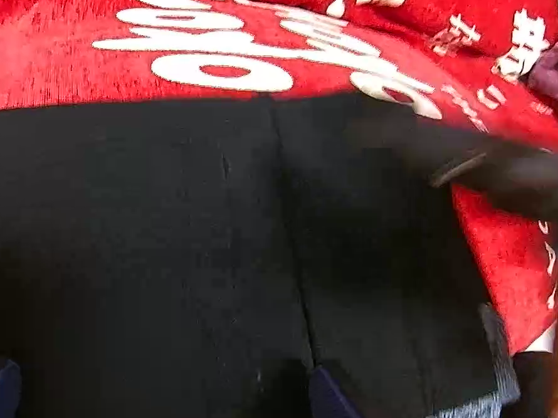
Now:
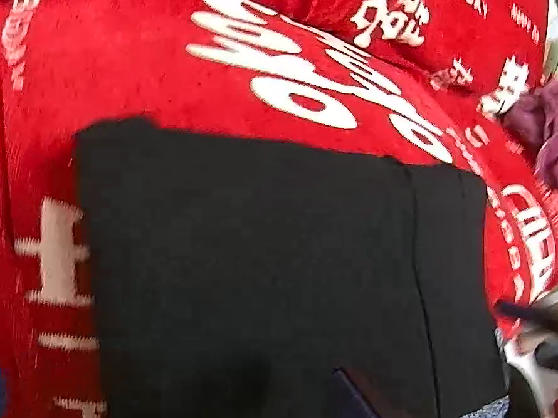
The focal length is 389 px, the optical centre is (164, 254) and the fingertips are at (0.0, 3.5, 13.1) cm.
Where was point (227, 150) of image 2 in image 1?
[38, 121]
